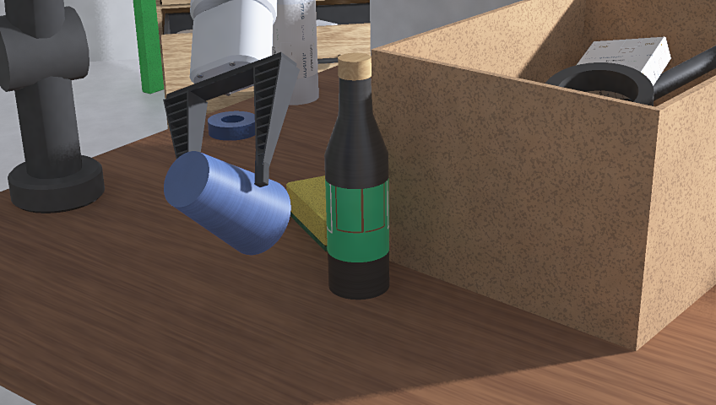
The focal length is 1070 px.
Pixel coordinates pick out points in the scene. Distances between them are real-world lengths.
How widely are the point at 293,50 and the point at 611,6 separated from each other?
479 millimetres

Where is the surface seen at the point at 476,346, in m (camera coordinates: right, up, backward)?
(0.105, -0.127, -0.941)

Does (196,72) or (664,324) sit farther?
(664,324)

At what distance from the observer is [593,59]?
109.9cm

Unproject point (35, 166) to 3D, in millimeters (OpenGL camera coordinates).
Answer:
(-372, 41, -1228)

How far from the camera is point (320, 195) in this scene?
116.2cm

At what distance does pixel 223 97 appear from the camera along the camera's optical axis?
2485mm

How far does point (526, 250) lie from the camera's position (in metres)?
0.974

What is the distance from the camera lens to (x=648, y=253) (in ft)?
2.935

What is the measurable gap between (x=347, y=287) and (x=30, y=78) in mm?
440

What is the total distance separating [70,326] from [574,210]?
0.470 m

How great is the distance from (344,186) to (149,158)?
48.3cm

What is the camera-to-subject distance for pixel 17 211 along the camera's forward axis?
4.048 feet

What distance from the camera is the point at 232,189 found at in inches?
32.02

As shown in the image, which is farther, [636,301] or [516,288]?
[516,288]

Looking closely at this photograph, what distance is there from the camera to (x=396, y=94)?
1020mm

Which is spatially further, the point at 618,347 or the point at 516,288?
the point at 516,288

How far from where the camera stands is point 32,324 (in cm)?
99.1

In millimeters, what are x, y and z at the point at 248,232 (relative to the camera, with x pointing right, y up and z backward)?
(-86, -24, -838)

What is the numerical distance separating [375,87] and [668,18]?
0.408 metres

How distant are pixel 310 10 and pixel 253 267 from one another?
1.849 feet
